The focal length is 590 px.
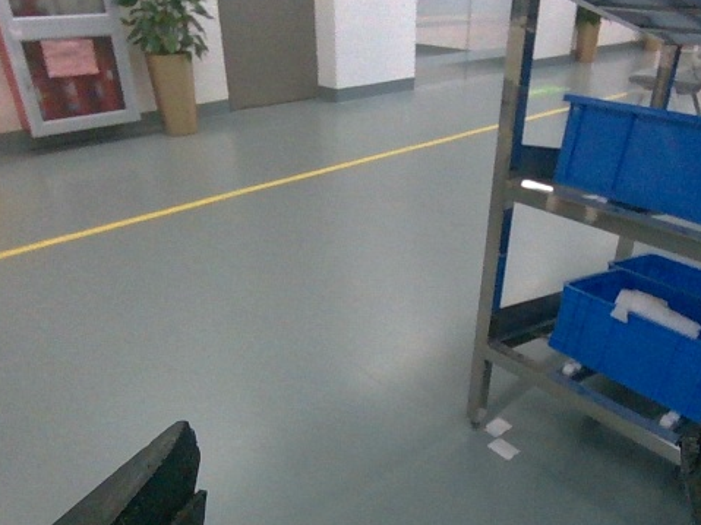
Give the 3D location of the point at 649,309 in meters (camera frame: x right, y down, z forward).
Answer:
(0.626, 0.097, 1.188)

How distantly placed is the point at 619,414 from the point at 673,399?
12.1 cm

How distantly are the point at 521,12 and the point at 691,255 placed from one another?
52.4 centimetres

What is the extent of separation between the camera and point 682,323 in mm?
1152

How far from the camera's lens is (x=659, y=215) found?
1075 mm

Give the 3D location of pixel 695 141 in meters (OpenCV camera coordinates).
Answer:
(0.580, -0.206, 0.965)

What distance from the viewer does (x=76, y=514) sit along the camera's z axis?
0.258 ft

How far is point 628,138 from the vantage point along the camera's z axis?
1.050m

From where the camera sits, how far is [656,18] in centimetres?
125.8

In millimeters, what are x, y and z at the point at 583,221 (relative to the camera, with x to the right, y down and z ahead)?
(434, -77, 1080)

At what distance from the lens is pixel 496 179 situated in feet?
3.950

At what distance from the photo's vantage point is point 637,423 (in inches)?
44.48

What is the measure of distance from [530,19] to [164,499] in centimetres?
115.8

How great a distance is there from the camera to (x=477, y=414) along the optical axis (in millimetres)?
1495

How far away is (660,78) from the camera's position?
155.4cm

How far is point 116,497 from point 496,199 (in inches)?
47.33
